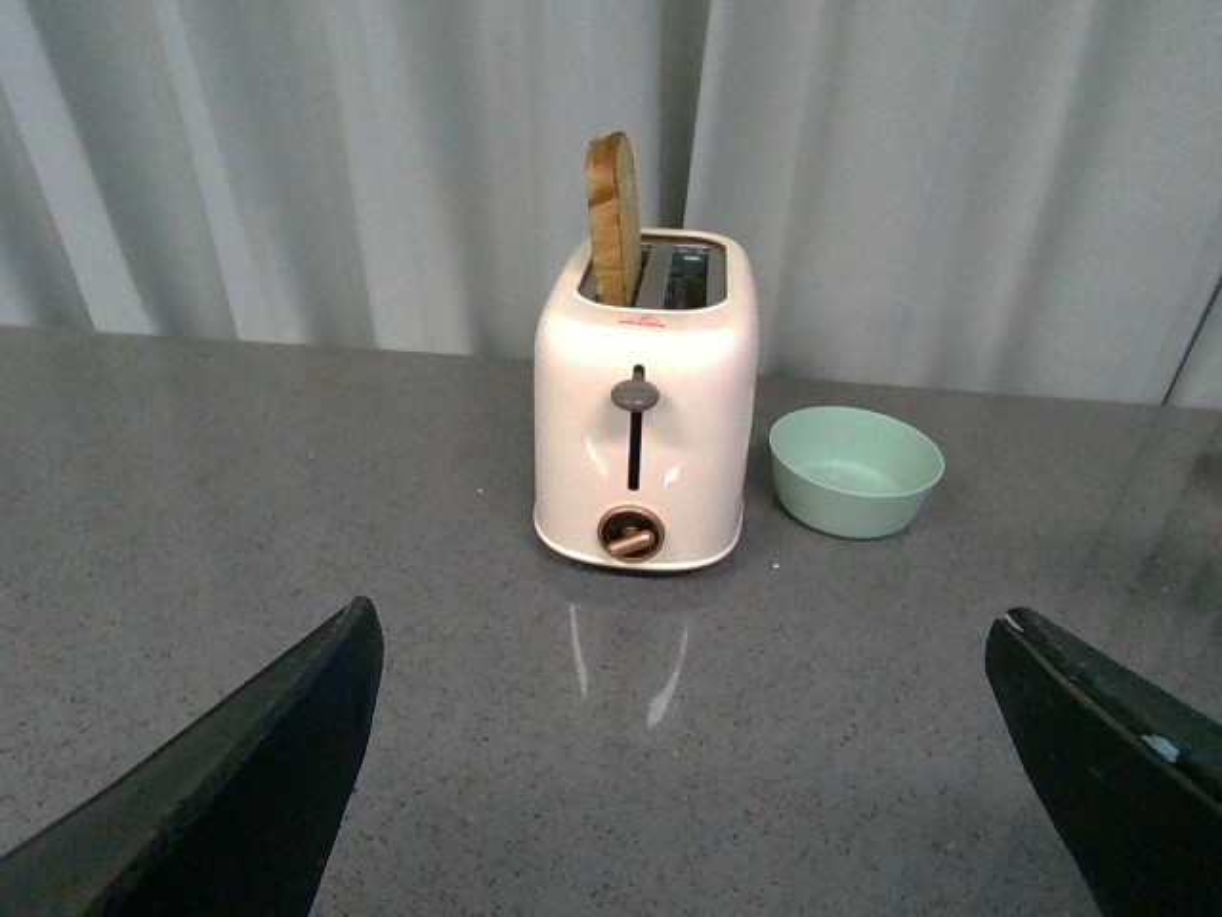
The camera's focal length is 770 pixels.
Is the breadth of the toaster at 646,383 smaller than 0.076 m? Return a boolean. False
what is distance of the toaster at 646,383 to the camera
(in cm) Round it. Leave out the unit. 39
